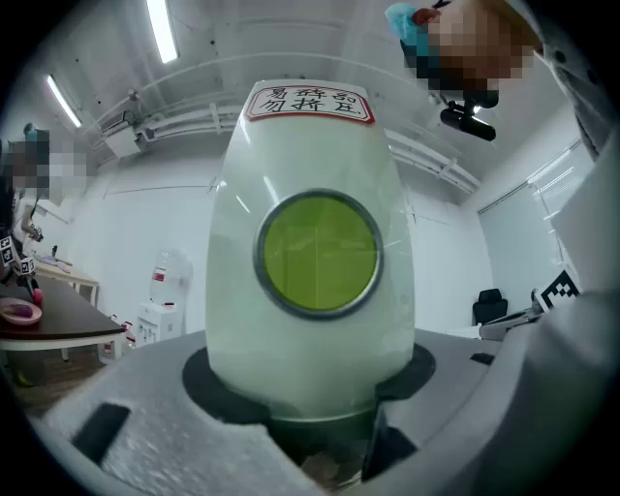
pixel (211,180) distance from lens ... 133 centimeters.
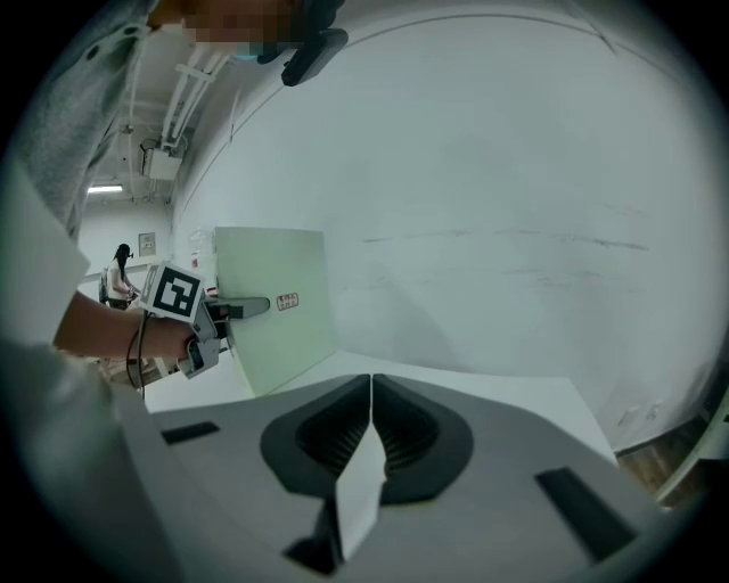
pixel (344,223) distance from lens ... 57 centimeters.
